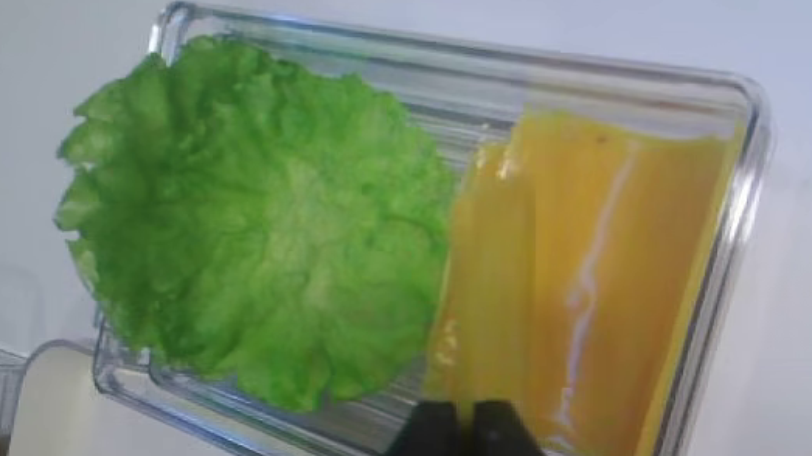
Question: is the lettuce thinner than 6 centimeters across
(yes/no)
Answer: No

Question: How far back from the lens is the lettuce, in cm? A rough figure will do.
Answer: 27 centimeters

